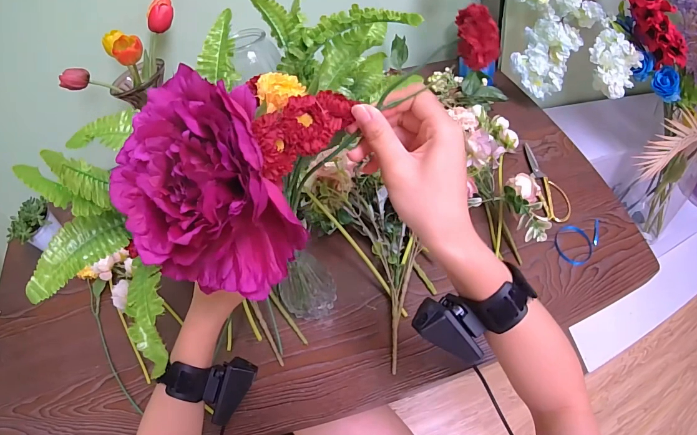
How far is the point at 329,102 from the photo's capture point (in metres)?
0.273

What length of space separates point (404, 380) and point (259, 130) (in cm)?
32.5

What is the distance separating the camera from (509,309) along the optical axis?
0.265 m

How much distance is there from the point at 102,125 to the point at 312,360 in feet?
1.132

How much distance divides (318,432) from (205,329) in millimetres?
307

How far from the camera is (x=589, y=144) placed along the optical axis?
864mm

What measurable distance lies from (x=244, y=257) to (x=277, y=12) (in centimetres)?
21.0

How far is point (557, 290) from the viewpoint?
0.457 m

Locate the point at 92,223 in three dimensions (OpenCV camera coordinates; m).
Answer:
(-0.192, -0.001, 0.243)

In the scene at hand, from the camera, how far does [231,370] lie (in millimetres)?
333

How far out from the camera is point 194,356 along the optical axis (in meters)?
0.311

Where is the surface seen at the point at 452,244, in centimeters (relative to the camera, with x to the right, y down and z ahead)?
(7.0, 1.7, 25.3)

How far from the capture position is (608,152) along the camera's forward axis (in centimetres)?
84.2

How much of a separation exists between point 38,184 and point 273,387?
1.132ft

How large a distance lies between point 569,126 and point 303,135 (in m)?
0.881

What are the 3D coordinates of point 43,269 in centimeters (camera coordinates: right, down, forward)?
(-22.4, 3.2, 21.6)

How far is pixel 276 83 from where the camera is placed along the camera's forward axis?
10.60 inches

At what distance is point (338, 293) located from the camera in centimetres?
49.0

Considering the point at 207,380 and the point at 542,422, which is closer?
the point at 542,422
